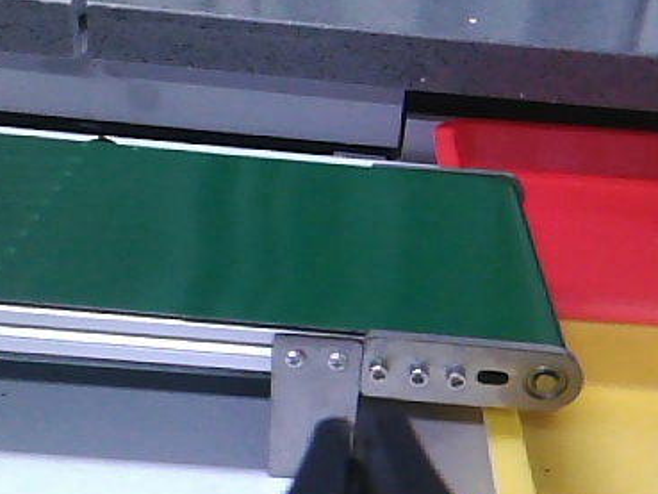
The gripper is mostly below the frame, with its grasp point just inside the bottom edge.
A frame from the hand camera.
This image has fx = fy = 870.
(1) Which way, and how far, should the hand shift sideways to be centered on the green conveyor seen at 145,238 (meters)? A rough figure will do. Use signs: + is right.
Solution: -0.09
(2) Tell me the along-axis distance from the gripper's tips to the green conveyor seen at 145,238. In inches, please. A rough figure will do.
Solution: 10
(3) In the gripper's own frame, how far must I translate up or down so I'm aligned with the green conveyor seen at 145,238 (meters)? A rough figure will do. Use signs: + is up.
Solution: -0.06
